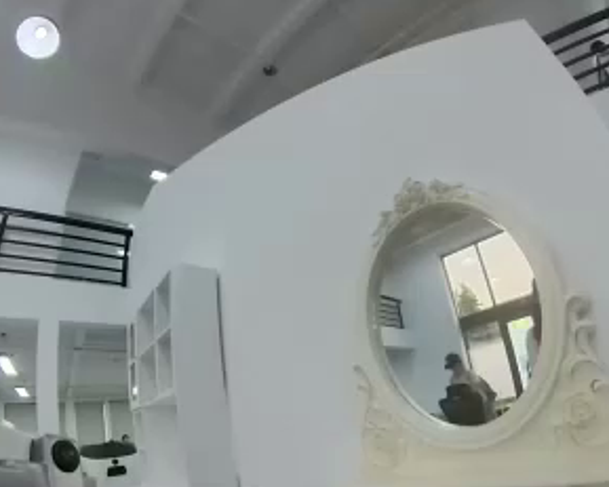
> camera to the spot at pixel (97, 475) distance pls
Report lengths in m.
1.90 m
> Work out whether the spot at pixel (194, 95) or the spot at pixel (401, 209) is the more distant one.
The spot at pixel (194, 95)
> The spot at pixel (182, 260) is less than 5 m from camera, true?
Yes
> Work out how far the spot at pixel (409, 55) is from the camera's viewpoint. Report lengths in m.
1.16 m
